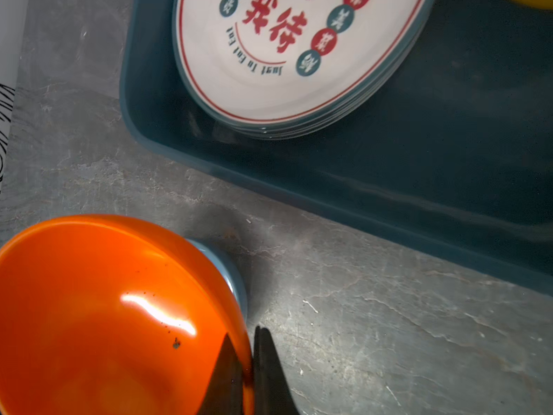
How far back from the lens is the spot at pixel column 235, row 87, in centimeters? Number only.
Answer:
19.7
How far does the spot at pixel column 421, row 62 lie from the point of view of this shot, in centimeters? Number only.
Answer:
18.6
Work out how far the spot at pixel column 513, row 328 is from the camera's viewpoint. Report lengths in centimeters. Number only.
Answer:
17.9
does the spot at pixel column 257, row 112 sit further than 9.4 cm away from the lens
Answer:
yes
